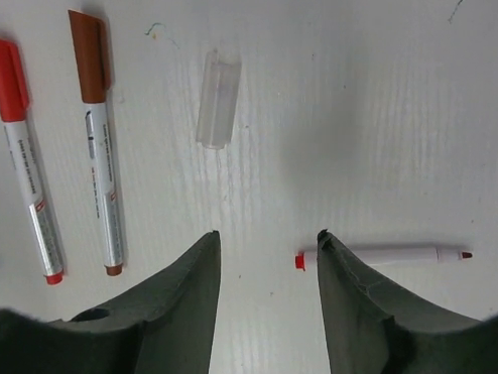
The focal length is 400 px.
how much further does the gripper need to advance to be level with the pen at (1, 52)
9.2 centimetres
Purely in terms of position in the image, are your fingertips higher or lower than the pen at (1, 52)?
lower
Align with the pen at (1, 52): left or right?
left
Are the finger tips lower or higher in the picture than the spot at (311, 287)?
higher
